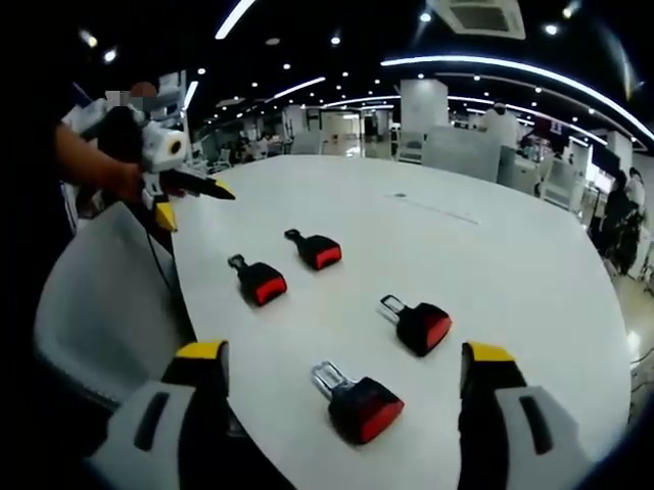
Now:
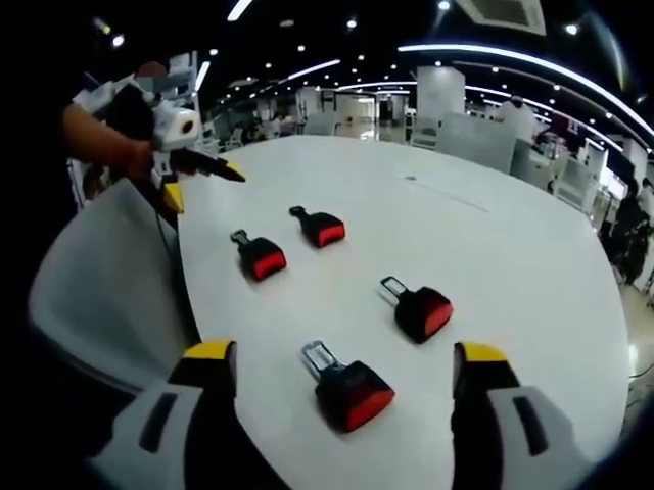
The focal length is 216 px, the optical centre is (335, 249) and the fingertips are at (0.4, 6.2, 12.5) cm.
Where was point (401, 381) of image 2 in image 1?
[407, 393]
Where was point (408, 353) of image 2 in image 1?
[411, 367]
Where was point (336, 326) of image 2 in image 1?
[341, 346]
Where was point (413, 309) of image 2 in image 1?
[414, 325]
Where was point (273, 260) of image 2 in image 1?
[274, 285]
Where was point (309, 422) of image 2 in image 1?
[323, 437]
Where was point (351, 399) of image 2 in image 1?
[363, 413]
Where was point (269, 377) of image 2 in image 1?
[280, 398]
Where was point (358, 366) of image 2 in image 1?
[367, 382]
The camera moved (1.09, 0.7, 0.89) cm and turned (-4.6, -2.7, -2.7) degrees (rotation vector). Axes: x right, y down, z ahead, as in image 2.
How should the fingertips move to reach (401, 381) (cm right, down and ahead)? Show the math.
Same point in image 1: (407, 393)
Lens distortion: too large to triangulate
Depth ≈ 16.1 cm
Right of the camera ≈ 5.9 cm
Down from the camera ≈ 11.8 cm
Offset = (right, down, depth) - fingertips = (5.9, 11.8, 16.1) - (0.4, 6.2, 12.5) = (5.5, 5.6, 3.6) cm
Between the fingers? no
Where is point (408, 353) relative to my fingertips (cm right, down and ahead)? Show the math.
Same point in image 1: (411, 367)
Lens distortion: too large to triangulate
Depth ≈ 18.3 cm
Right of the camera ≈ 7.1 cm
Down from the camera ≈ 10.0 cm
Offset = (right, down, depth) - fingertips = (7.1, 10.0, 18.3) - (0.4, 6.2, 12.5) = (6.7, 3.8, 5.8) cm
Between the fingers? no
